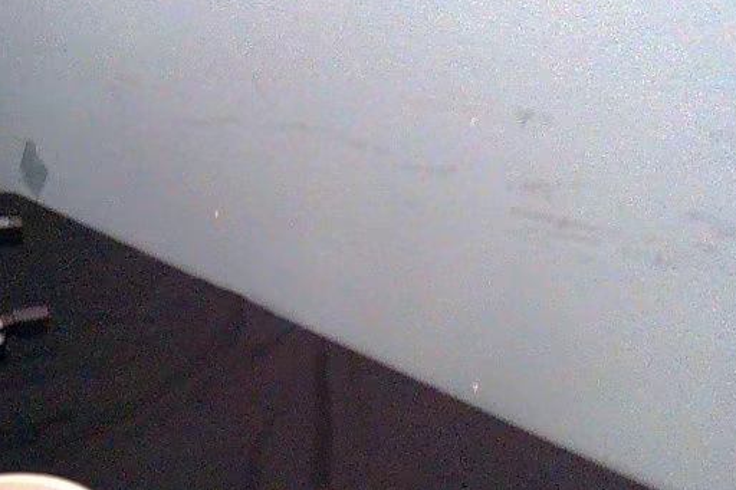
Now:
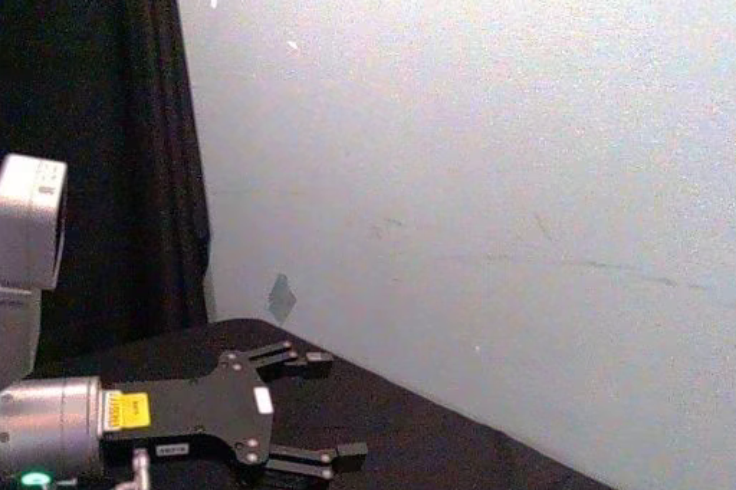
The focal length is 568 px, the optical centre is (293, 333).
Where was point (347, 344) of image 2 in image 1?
[101, 214]
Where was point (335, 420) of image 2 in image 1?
[80, 293]
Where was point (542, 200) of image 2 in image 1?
[258, 60]
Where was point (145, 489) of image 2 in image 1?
out of view
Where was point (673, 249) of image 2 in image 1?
[362, 112]
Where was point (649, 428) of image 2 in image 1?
[351, 283]
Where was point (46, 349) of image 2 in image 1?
out of view
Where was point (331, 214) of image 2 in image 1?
[69, 71]
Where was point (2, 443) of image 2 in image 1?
out of view
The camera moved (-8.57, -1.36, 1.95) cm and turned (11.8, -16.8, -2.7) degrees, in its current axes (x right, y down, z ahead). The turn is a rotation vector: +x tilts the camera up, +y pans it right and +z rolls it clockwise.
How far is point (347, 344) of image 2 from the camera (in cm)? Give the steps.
Match in image 1: (101, 214)
Lens distortion: small
Corrected for the turn = (101, 214) rotated by (-11.8, 16.8, 2.7) degrees = (280, 332)
Shift in x = 280 - 347 = -67 px
Pixels from centre = 280 - 293 = -13 px
Depth = (focal length × move right - pixels from centre × move ahead) / shift = (568 × (-8.57) - (-13) × 1.95) / (-67) = (-4867.76 - (-25.35)) / (-67) = -4842.41 / (-67) = 72.3 cm
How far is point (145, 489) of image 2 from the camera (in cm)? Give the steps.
Match in image 1: out of view, so can't triangulate
Estimated depth ≈ 29.5 cm
